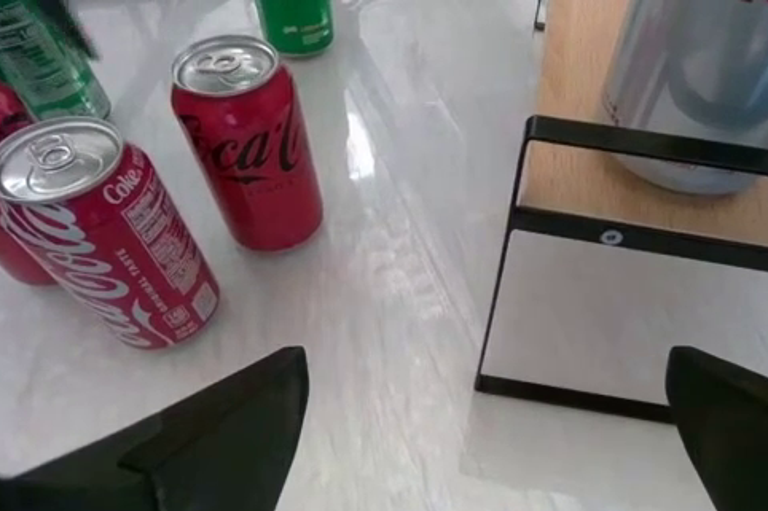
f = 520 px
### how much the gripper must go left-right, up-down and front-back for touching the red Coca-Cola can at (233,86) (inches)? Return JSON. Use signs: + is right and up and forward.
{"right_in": -4.6, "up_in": 2.3, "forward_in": 7.0}

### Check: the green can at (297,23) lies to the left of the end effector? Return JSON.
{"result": true}

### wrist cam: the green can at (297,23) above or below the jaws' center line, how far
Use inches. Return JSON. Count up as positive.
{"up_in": 4.5}

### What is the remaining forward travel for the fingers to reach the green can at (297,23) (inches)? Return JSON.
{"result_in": 16.0}

